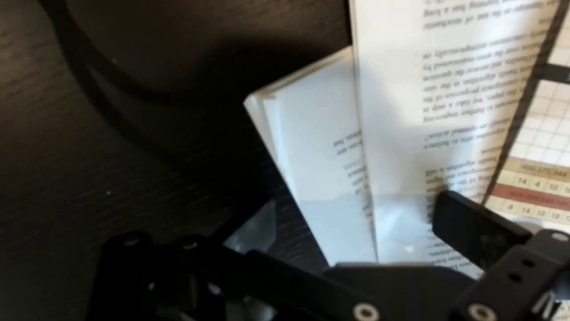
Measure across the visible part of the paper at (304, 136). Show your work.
Real span ≈ 7.7 cm
Endpoints: (297, 72), (318, 244)
Apparent span = sqrt((318 - 297)^2 + (244 - 72)^2) = 173 px
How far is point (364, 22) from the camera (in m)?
0.120
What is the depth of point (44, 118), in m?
0.124
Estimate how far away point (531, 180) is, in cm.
13.7
